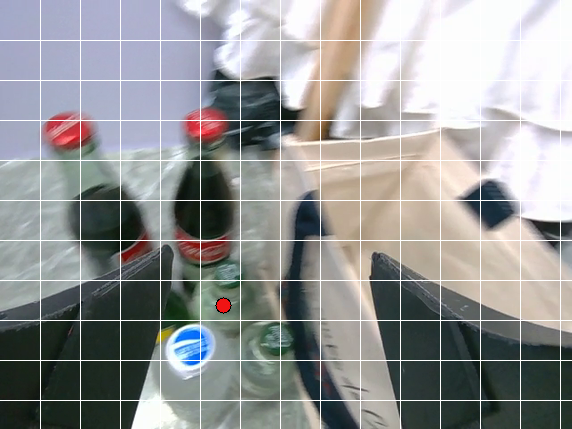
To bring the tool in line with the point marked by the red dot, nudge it left.
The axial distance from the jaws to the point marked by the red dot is 2.3 inches.
